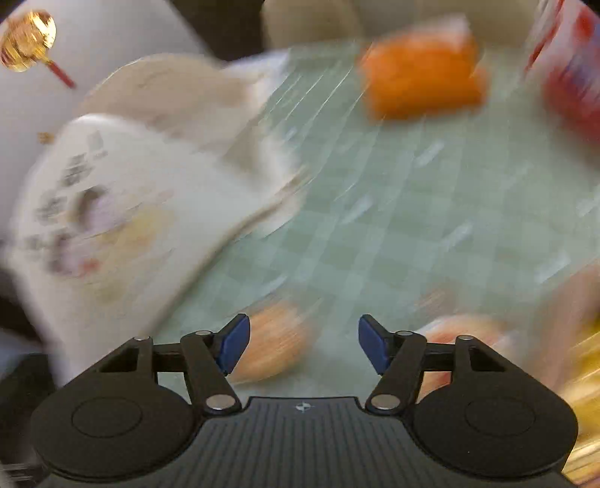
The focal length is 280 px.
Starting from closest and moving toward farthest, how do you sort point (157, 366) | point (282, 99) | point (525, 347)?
point (157, 366) < point (525, 347) < point (282, 99)

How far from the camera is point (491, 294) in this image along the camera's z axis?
0.630ft

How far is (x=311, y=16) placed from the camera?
0.843 meters

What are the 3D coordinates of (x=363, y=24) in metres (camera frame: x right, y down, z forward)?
(0.263, -0.990, 0.892)

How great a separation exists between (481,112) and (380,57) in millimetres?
144

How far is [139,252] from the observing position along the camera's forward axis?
10.99 inches

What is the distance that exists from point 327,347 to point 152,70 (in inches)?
20.57

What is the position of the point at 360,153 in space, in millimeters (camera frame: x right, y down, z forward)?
(68, -119, 315)

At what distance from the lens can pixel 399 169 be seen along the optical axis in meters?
0.283

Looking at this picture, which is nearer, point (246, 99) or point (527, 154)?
point (527, 154)

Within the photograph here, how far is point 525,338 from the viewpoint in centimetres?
16.4

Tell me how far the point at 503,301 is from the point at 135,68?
2.025 feet

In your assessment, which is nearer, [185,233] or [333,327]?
[333,327]

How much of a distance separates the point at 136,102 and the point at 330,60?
341mm

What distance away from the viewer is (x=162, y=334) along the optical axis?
319mm

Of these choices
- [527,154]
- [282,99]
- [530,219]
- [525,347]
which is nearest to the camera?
[525,347]

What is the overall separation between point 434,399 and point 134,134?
1.119ft

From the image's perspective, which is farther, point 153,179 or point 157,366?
point 153,179

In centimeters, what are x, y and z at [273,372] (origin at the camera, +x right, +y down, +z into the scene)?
(-2.5, 9.8, 21.5)

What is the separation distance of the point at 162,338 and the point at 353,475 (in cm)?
34.4

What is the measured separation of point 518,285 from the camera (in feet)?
0.602

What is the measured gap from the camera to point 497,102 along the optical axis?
26.4 cm

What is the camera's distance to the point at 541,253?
182 millimetres
